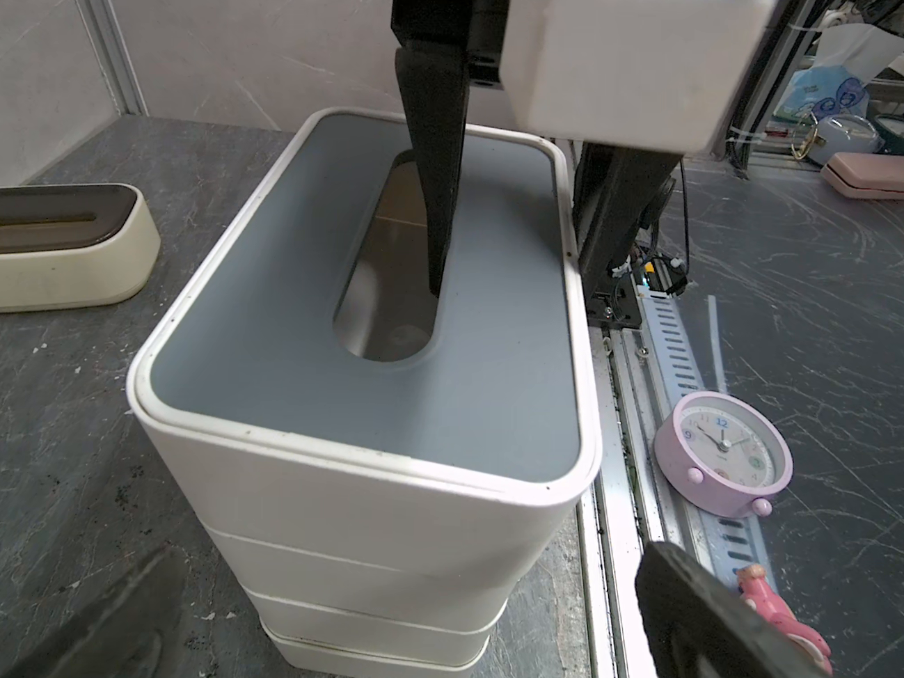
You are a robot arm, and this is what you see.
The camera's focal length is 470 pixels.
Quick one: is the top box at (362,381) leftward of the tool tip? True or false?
True.
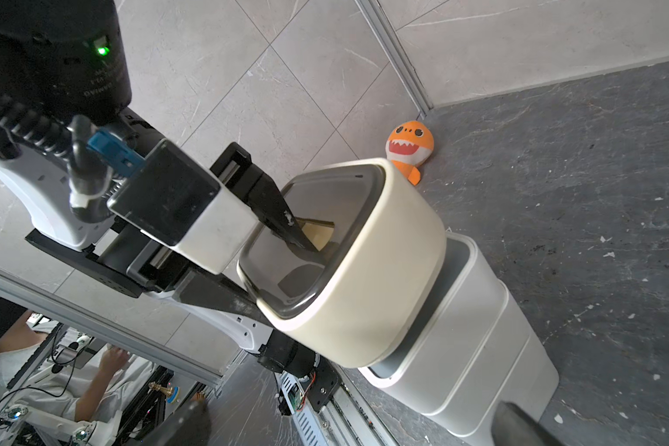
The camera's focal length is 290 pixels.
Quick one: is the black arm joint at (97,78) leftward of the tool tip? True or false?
True.
